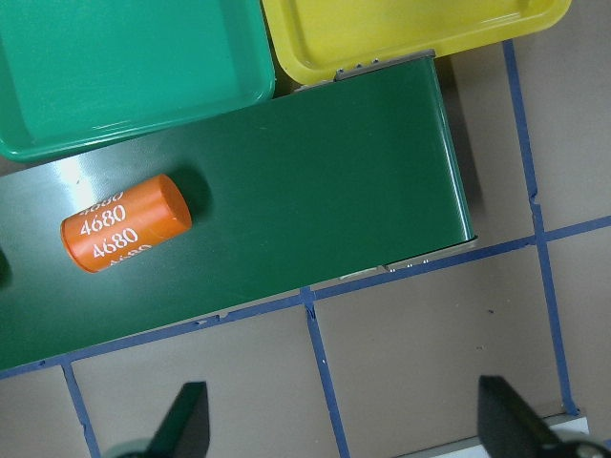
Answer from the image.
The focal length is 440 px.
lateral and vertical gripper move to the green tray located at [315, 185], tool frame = left: 0.006 meters, then up: 0.070 meters
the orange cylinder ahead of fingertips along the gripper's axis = 0.169 meters
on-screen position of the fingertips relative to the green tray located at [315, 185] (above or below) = below
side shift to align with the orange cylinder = left: 0.130 meters
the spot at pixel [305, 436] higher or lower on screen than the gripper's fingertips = lower
